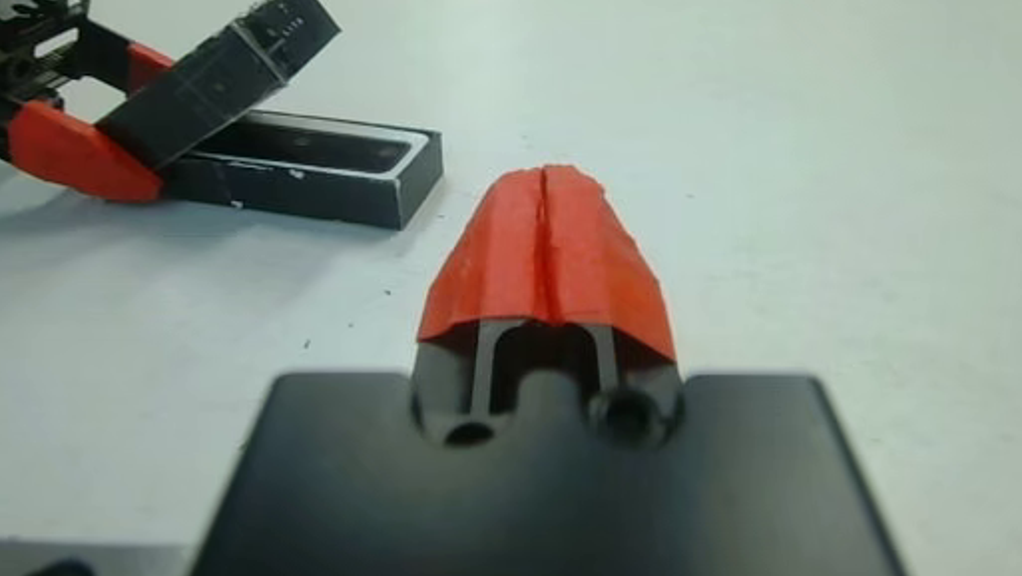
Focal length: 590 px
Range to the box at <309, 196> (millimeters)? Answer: 229
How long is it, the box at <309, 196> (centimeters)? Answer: 9.5
